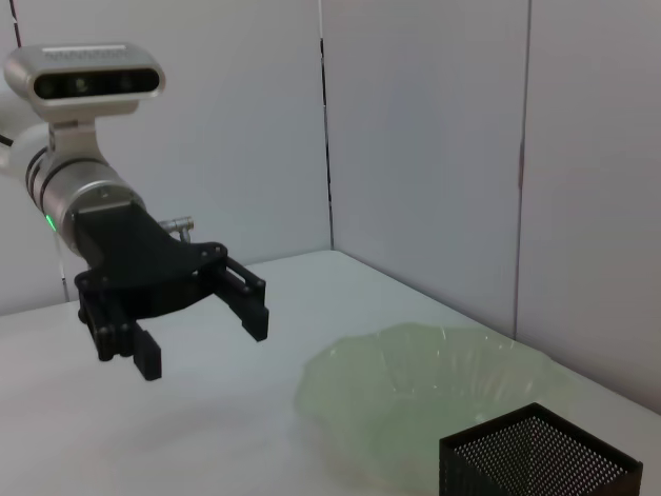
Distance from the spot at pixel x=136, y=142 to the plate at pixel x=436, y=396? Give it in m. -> Around 0.545 m.
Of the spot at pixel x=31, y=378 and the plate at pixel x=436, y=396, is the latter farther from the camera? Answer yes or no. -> no
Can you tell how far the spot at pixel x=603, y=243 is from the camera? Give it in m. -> Looks like 0.588 m.
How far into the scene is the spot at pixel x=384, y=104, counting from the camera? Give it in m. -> I'd say 0.853 m.
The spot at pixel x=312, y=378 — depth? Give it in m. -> Somewhere near 0.528 m.
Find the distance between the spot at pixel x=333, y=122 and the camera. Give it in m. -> About 0.978 m.
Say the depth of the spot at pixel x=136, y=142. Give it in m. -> 0.877 m from the camera.
